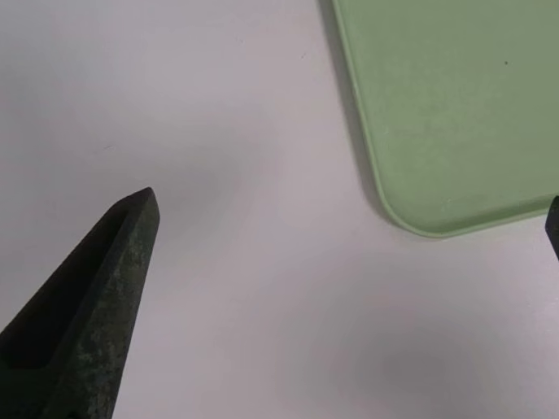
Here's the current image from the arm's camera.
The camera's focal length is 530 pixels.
Input: Roughly how far is the surface at (54, 229) from the surface at (356, 267) in the actual scene? Report lengths in mm. Answer in JSON.
Output: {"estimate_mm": 179}
Input: how far is the surface at (136, 359) from the surface at (35, 276) in real life
Report lengths in mm. Answer in JSON.
Output: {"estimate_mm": 78}
Input: need distance the surface at (54, 298) to the surface at (394, 311)
Report lengths in mm. Answer in JSON.
Output: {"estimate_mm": 238}
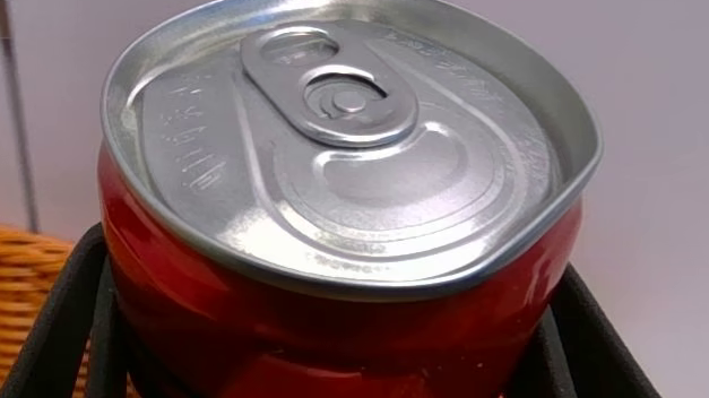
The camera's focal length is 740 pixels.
Input: Roughly how far is the surface at (322, 91) from the surface at (139, 247) in the actual scene? Report lengths in mm. Answer in JSON.
Output: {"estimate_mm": 34}
Input: how far is the surface at (547, 339) from the surface at (348, 357) in real life
Report lengths in mm. Answer in JSON.
Output: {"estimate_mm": 33}
Input: need distance the surface at (355, 178) to the surface at (37, 109)
Report lengths in mm. Answer in JSON.
Output: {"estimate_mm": 153}
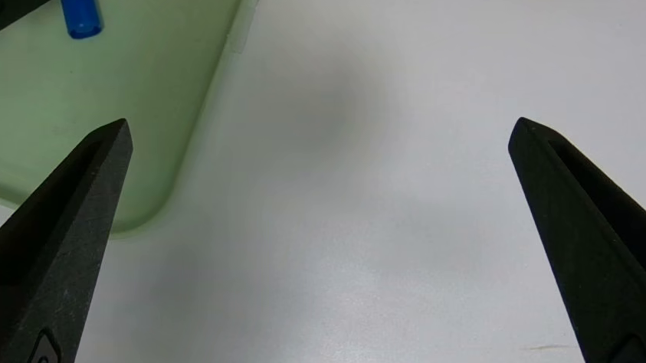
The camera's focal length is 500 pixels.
Input: Roughly how far is the surface at (185, 108) from the surface at (124, 4) in the actual scene? Report lengths in mm. Answer in JSON.
Output: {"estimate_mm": 63}
Input: how far is the surface at (385, 313) from the surface at (340, 215) in real life
Report lengths in mm. Answer in JSON.
Output: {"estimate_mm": 53}
Input: need distance the surface at (341, 42) to the surface at (583, 244)
Report lengths in mm. Answer in JSON.
Output: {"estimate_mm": 185}
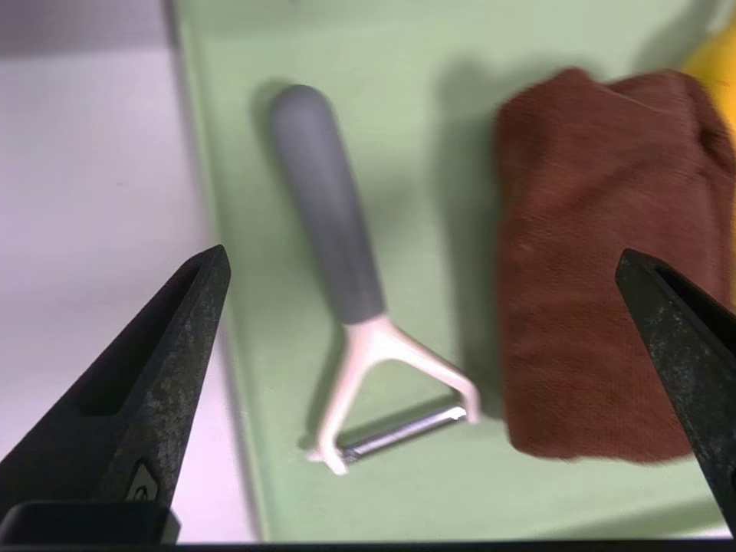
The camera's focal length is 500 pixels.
Input: Roughly how far is the surface at (405, 27) from the surface at (201, 356) in the actual scene? Report lengths in mm. Answer in JSON.
Output: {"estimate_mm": 146}
Input: how far is the surface at (193, 474) from the surface at (240, 515) in real life
Report lengths in mm. Answer in JSON.
Output: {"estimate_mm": 26}
Input: need distance the surface at (336, 162) to the surface at (54, 387)
Report lengths in mm. Answer in JSON.
Output: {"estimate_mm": 134}
